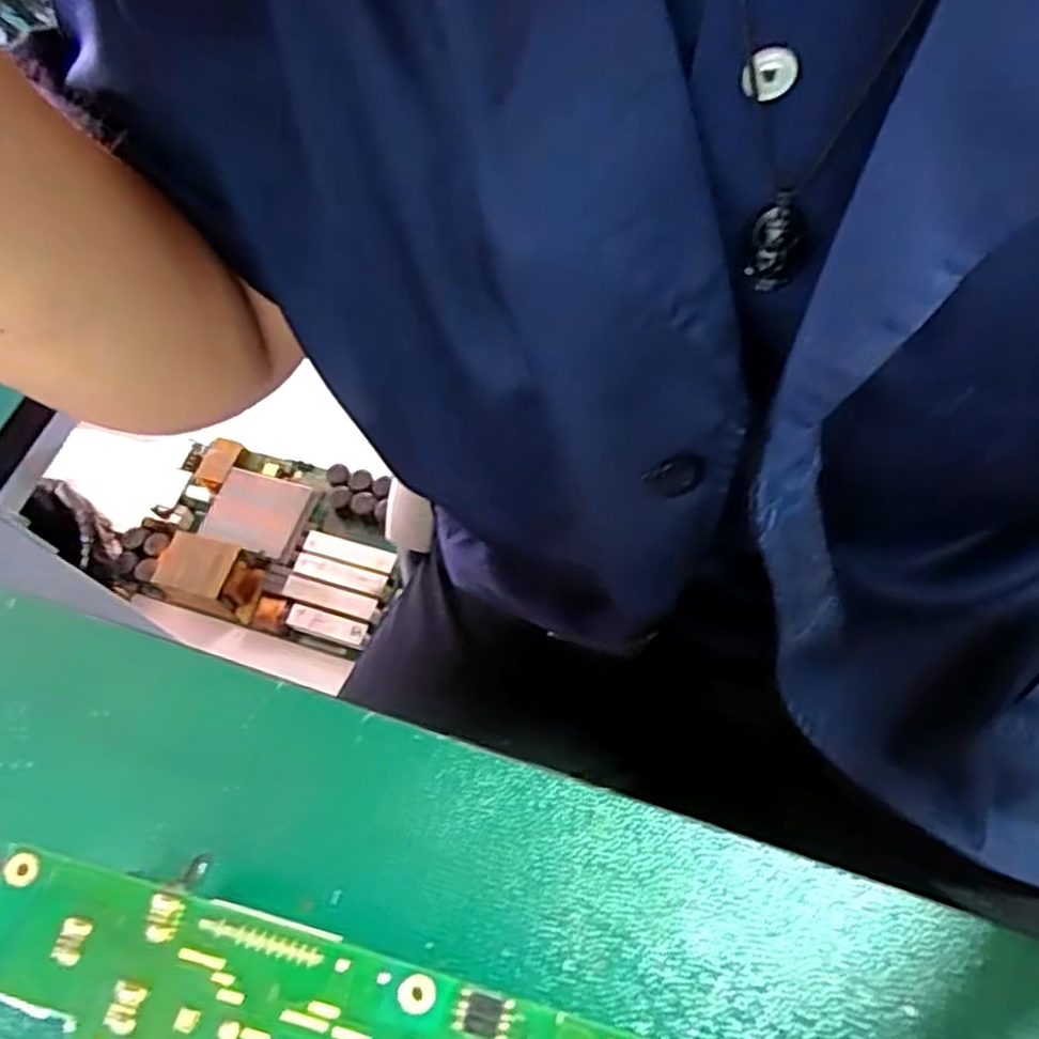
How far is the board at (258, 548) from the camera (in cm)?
91.5
